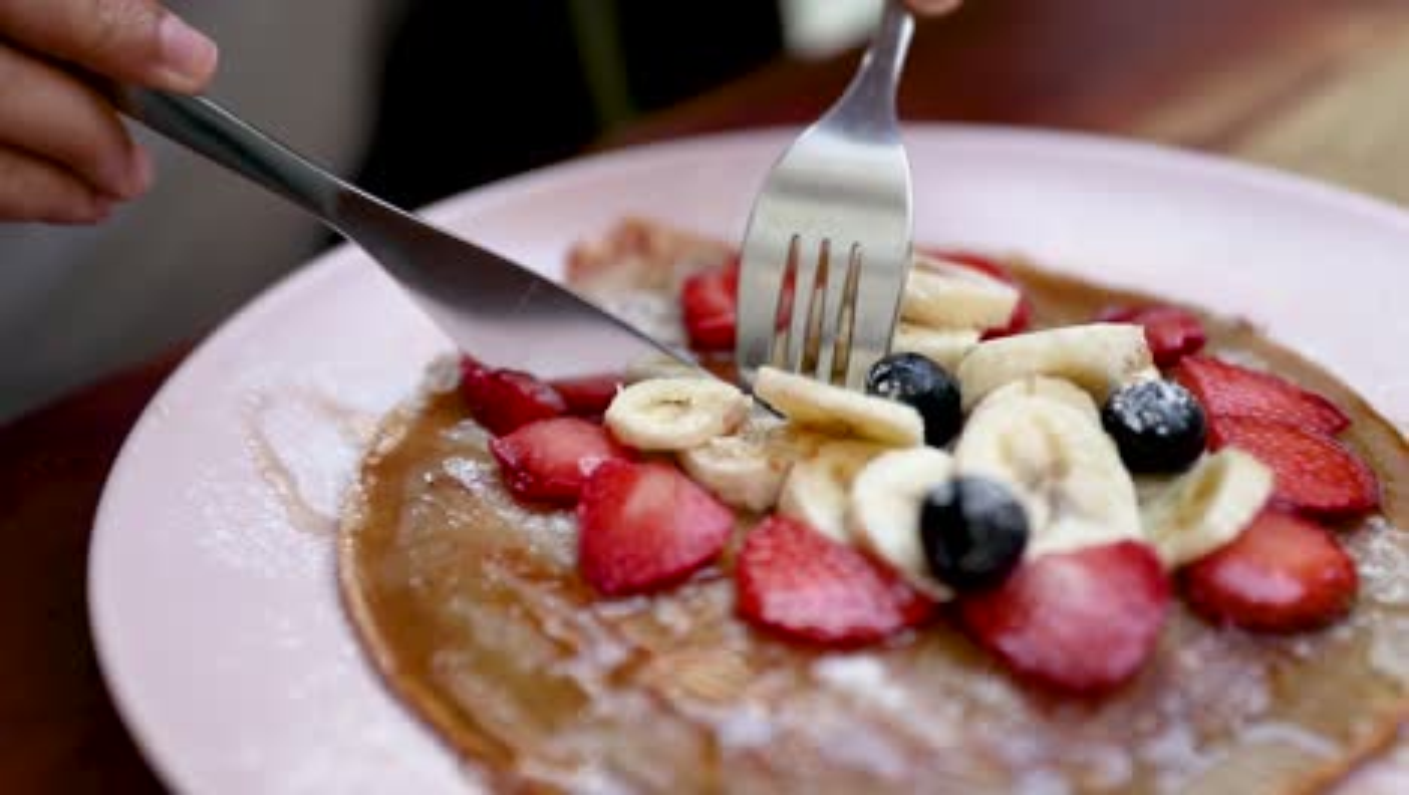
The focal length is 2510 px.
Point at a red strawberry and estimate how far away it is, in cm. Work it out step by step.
Position in the image: (1076, 615)
Opposite edges: (973, 633), (1169, 597)
Size in pixels = √((1169 - 973)² + (633 - 597)²) = 199 px
Real size ≈ 2.7 cm
Distance = focal length × real size / size in pixels = 2510 × 2.7 / 199 = 34.1 cm
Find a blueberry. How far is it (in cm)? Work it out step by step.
Position in the image: (973, 531)
Opposite edges: (964, 477), (979, 585)
Size in pixels = √((979 - 964)² + (585 - 477)²) = 109 px
Real size ≈ 1.5 cm
Distance = focal length × real size / size in pixels = 2510 × 1.5 / 109 = 34.5 cm
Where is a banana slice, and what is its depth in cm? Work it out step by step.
Position in the image: (1061, 359)
Opposite edges: (958, 371), (1148, 350)
Size in pixels = √((1148 - 958)² + (371 - 350)²) = 191 px
Real size ≈ 2.9 cm
Distance = focal length × real size / size in pixels = 2510 × 2.9 / 191 = 38.1 cm
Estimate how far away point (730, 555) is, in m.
0.37
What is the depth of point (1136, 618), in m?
0.34
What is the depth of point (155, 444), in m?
0.39
